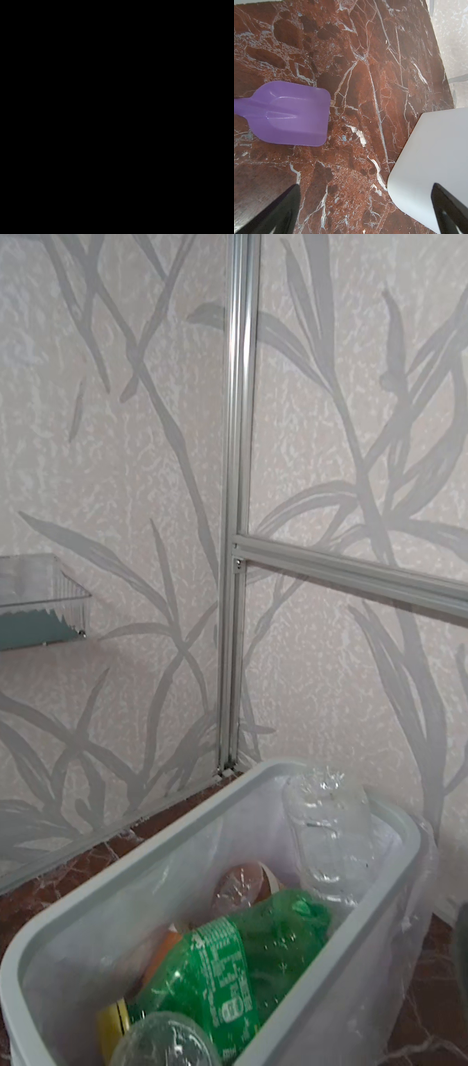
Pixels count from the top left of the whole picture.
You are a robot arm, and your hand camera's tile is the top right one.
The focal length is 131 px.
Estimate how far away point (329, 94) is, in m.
0.182
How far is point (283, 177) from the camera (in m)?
0.165
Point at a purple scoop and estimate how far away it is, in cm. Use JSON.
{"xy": [288, 113], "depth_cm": 16.6}
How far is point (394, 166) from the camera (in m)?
0.292
